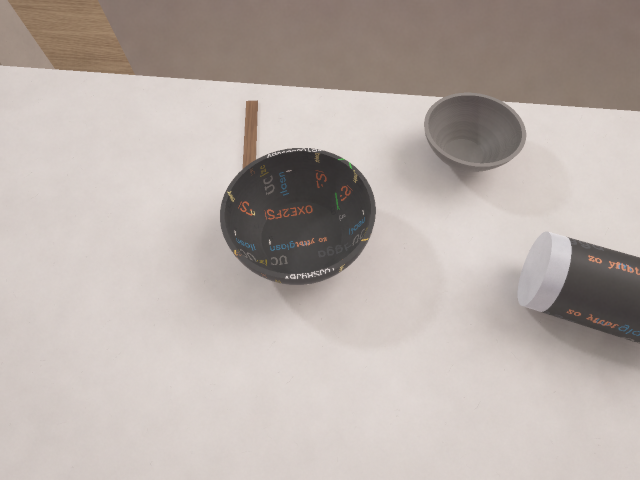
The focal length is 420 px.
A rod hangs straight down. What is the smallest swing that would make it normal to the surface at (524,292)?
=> 90°.
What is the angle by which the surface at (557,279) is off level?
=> 37°.
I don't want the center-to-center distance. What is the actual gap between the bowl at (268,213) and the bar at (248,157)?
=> 40 mm.
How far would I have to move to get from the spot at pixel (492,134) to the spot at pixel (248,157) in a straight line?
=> 274 mm.
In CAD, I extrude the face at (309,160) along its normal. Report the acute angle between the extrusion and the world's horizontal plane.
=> 10°.
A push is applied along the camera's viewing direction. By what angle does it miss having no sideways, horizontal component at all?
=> 29°.
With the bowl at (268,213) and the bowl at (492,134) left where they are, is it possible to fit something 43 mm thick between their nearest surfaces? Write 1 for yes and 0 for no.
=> 1
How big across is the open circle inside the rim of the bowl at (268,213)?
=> 132 mm.
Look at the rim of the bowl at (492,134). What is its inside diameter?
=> 95 mm.
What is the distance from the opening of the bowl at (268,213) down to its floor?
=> 51 mm.
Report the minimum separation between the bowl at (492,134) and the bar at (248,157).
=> 188 mm.
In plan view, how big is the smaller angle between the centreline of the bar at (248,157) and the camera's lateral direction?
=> 87°.
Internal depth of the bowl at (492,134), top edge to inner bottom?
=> 40 mm.
